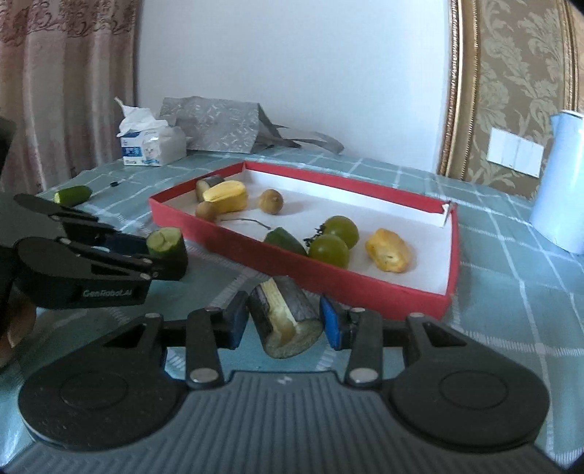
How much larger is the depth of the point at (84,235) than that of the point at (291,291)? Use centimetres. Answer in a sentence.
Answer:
It's 4.7 cm deeper.
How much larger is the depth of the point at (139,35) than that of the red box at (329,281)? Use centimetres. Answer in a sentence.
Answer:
It's 70.1 cm deeper.
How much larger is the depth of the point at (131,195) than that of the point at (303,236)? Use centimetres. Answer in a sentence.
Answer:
It's 10.0 cm deeper.
